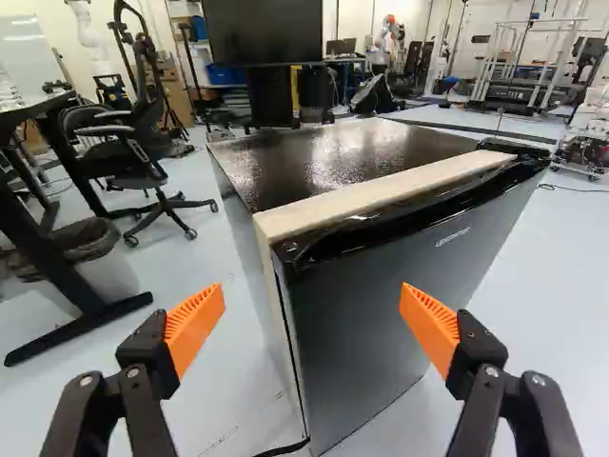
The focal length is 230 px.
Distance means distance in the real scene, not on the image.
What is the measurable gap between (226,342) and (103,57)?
259.1cm

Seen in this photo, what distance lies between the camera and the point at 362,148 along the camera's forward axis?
1.360 ft

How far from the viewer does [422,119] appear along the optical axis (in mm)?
4521

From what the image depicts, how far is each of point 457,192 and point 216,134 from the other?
12.183ft

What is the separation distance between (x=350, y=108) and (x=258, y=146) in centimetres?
549.8

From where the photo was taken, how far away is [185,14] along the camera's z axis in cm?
255.6

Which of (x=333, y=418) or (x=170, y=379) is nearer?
(x=170, y=379)

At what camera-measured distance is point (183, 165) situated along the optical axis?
2650mm

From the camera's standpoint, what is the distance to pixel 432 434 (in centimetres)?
66.9

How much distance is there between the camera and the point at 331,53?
19.117ft

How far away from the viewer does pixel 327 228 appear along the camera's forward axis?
0.220 m

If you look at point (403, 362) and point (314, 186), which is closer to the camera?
point (314, 186)

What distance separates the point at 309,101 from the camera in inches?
159.33

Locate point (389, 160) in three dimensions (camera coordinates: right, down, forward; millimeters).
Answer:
(118, -122, 356)

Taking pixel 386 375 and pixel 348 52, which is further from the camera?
pixel 348 52

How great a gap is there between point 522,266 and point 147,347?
1.746m

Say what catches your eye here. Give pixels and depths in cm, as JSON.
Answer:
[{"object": "pale strip", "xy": [371, 197], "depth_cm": 25.9}, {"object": "large dark screen", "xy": [264, 33], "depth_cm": 279.9}, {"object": "black chair", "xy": [128, 157], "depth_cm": 119.3}, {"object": "door", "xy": [390, 295], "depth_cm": 30.1}]

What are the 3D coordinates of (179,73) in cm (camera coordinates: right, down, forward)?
(-233.1, -283.9, 385.7)
